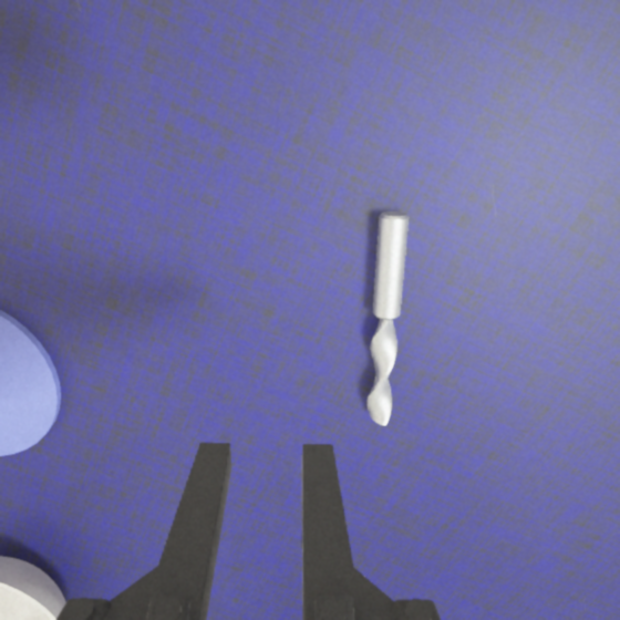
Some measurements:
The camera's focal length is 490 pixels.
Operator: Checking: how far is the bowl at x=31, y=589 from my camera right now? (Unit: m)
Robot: 0.284 m.
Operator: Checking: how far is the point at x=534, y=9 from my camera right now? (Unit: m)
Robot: 0.188 m.
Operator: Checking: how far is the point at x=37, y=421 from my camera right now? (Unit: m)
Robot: 0.269 m.
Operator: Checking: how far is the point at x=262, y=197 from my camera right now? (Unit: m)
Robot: 0.220 m.
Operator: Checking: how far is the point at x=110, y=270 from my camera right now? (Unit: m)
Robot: 0.237 m.
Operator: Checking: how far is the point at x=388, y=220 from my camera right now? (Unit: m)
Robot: 0.210 m.
